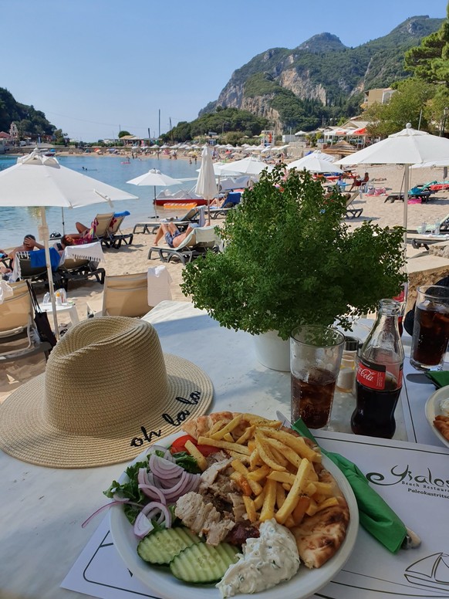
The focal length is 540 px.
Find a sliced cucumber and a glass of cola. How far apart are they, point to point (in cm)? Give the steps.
Sliced cucumber: at (204, 563), depth: about 51.9 cm
Glass of cola: at (314, 372), depth: about 72.8 cm
Difference across the image: about 20.9 cm
Depth difference = 72.8 - 51.9 = 20.9 cm
Straight-line distance = sqrt(difference across the image^2 + depth difference^2) = sqrt(20.9^2 + 20.9^2) = 29.6 cm
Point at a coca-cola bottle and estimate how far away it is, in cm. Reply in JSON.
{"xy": [379, 375], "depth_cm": 71.0}
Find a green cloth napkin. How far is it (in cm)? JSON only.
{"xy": [366, 500], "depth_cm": 59.4}
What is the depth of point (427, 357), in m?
0.946
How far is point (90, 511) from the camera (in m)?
0.638
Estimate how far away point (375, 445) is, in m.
0.714
